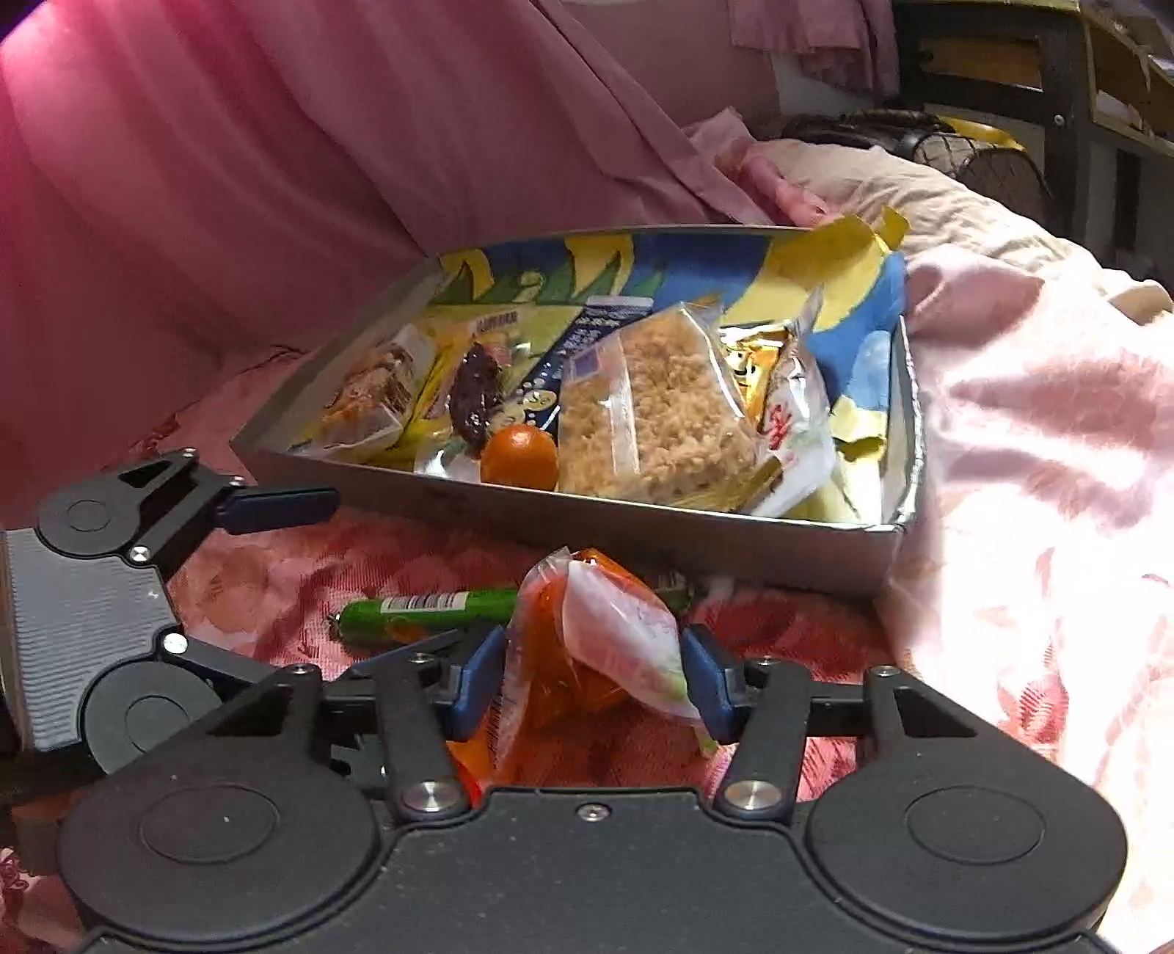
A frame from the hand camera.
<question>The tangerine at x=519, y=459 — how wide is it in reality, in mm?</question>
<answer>30 millimeters</answer>
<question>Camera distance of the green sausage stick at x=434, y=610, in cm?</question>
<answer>19.3 centimeters</answer>
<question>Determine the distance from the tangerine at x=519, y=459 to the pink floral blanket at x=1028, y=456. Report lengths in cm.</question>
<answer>21.7 centimeters</answer>
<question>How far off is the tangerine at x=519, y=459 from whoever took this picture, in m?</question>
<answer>0.202 meters</answer>
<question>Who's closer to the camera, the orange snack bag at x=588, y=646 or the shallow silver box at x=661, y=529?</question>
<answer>The orange snack bag</answer>
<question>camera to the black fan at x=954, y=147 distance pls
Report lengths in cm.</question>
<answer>33.1 centimeters</answer>
